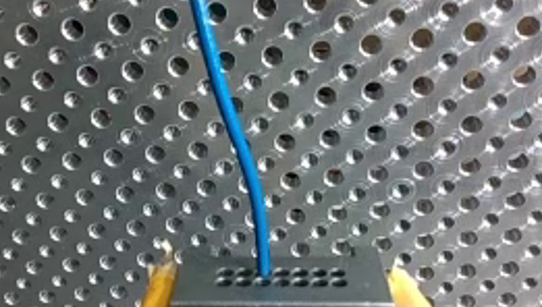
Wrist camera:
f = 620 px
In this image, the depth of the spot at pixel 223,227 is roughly 31 cm.
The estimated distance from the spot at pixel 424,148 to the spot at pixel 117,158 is 14 cm.
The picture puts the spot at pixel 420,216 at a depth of 29 cm.
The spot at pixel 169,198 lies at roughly 30 cm from the camera.
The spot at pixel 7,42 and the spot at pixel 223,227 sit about 13 cm from each other.
